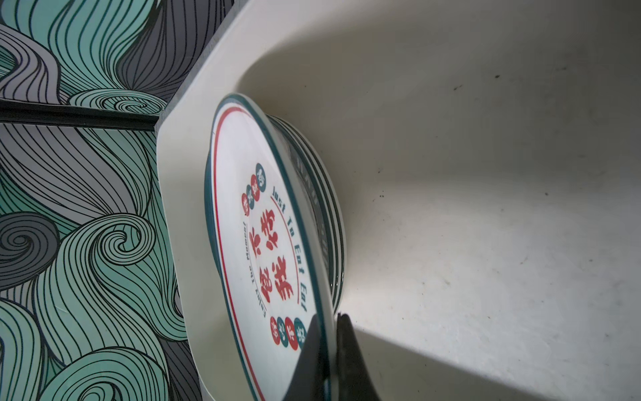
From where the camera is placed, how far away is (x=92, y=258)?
1.608ft

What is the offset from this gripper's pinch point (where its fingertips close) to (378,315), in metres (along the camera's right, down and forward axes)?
(0.037, 0.030, 0.071)

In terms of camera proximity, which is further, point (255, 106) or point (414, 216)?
point (414, 216)

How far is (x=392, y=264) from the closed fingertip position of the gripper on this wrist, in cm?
7.2

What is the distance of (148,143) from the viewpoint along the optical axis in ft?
1.887

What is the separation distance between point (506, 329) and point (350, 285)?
0.325 feet

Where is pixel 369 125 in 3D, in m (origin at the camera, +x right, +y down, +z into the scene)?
(0.027, -0.044, 0.147)

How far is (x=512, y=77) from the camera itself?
98 mm

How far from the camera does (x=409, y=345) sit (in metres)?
0.151

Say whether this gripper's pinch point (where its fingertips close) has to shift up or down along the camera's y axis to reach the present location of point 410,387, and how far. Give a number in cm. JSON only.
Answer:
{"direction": "down", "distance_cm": 7.2}

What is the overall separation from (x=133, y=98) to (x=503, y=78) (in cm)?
63.6

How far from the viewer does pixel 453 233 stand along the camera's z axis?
12.3 centimetres

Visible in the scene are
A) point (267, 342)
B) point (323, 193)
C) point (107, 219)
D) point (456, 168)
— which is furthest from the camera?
point (107, 219)

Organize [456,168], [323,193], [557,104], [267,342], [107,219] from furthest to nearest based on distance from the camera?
[107,219], [267,342], [323,193], [456,168], [557,104]

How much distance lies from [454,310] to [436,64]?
0.412 feet

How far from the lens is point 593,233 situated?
88 mm

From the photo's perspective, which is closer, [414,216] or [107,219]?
[414,216]

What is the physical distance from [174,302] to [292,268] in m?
0.639

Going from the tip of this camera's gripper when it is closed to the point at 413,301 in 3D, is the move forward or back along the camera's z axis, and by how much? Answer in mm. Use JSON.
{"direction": "forward", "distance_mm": 50}

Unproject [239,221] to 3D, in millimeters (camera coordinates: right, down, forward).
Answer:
(-78, 19, 197)

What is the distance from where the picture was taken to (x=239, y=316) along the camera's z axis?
0.208 metres

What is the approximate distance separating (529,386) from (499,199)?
8.7 centimetres

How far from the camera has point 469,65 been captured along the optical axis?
0.354 ft

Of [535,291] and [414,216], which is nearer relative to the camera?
[535,291]

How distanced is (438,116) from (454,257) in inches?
2.83

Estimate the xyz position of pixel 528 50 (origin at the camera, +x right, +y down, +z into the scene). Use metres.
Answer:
(0.083, -0.057, 0.094)

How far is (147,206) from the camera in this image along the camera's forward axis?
56.5cm
